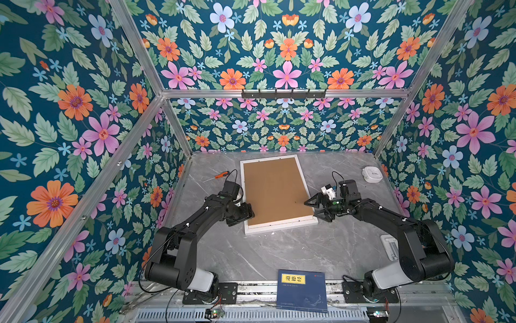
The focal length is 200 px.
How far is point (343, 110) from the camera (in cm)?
103.8
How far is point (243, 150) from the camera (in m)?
1.25
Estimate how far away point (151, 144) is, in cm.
90.9
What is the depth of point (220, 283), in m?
0.77
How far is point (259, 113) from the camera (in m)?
1.05
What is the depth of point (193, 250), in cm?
45.6
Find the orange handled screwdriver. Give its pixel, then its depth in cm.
(225, 173), 109.4 cm
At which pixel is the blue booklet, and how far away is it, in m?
(304, 291), 0.750 m
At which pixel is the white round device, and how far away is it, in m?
(371, 174), 1.074 m
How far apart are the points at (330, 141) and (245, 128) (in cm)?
51.5
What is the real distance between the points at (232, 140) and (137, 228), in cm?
64.4
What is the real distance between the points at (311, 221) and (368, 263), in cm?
28.4
